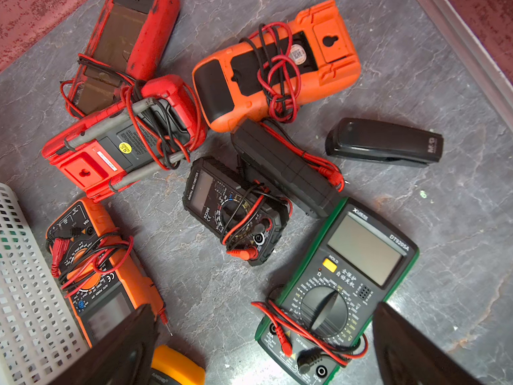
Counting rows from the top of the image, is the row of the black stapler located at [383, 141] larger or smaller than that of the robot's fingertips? The row number is smaller for the black stapler located at [383, 141].
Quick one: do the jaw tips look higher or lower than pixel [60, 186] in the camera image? The jaw tips are lower in the camera image.
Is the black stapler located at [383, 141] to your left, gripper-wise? no
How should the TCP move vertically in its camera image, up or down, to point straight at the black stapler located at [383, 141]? Up, in the image.
